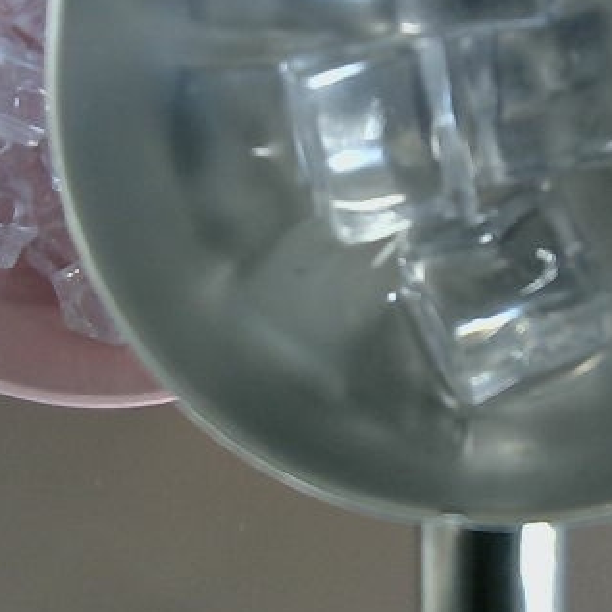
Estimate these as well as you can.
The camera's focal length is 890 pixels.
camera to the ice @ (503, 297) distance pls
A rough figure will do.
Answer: 11 centimeters
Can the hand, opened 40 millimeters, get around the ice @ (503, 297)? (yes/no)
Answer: yes
